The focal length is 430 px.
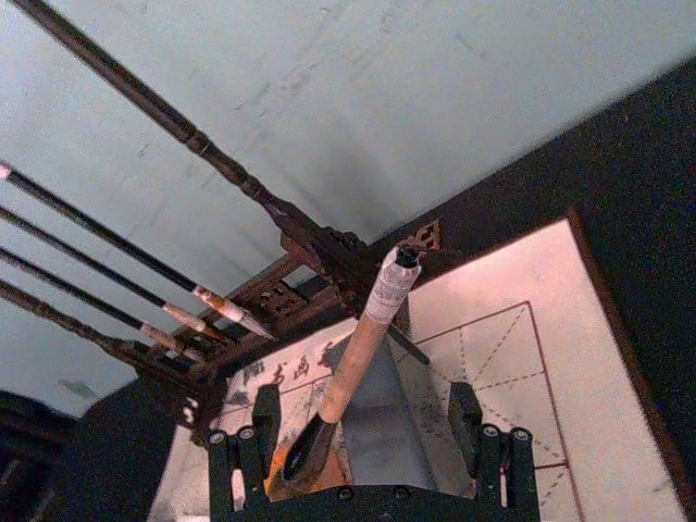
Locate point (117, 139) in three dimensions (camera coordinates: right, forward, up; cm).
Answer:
(-20.9, 39.1, 11.2)

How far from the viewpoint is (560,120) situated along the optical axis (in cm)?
33.9

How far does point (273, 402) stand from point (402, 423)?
0.086 metres

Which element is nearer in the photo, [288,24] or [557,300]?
[557,300]

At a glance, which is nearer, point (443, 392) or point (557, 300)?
point (557, 300)

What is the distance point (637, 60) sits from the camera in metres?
0.302

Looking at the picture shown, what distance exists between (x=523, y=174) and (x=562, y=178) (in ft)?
0.125

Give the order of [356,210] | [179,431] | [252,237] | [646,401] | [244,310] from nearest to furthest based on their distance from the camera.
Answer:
[646,401], [244,310], [356,210], [252,237], [179,431]

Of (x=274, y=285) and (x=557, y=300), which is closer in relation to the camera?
(x=557, y=300)

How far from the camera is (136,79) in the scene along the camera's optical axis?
229mm

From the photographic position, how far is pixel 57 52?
33.5 cm

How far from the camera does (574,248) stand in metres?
0.270

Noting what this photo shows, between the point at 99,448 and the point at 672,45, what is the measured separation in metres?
0.880

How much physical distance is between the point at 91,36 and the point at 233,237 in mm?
222

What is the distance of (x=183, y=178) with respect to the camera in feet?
1.375

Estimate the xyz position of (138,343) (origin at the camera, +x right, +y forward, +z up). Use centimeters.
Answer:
(-20.1, 41.5, -8.0)

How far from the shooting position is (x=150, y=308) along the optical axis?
588mm

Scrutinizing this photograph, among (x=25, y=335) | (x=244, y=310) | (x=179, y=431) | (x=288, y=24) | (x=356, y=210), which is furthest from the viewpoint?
(x=25, y=335)

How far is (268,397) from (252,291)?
190 millimetres

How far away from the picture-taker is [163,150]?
1.298 ft

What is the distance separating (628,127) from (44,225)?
1.897 ft

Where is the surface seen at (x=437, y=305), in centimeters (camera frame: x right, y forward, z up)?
(7.1, 32.9, -3.4)

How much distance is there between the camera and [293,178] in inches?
16.03
